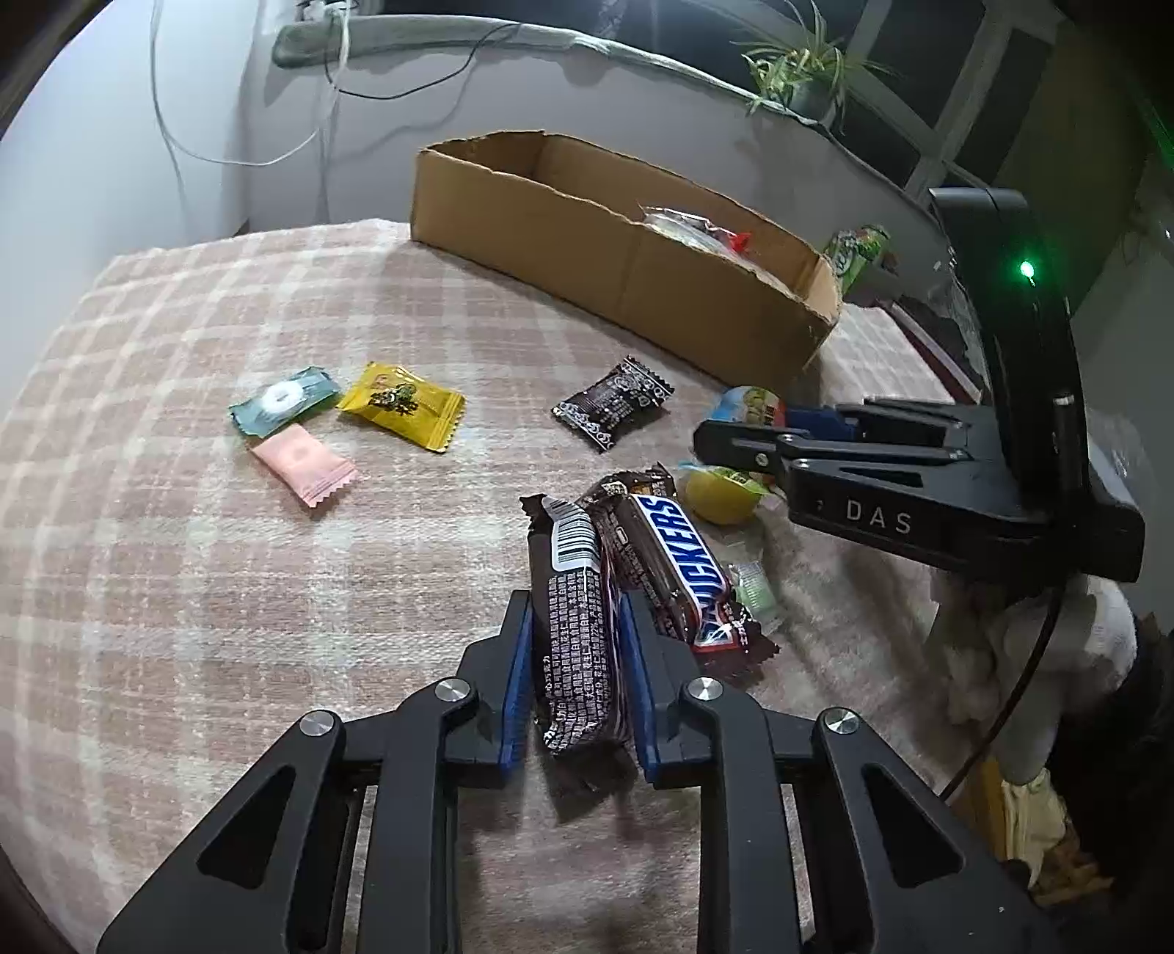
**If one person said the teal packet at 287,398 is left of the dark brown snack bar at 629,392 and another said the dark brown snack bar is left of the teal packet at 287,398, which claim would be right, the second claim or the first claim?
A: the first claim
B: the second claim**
A: the first claim

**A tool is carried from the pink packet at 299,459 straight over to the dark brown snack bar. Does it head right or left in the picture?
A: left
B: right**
B: right

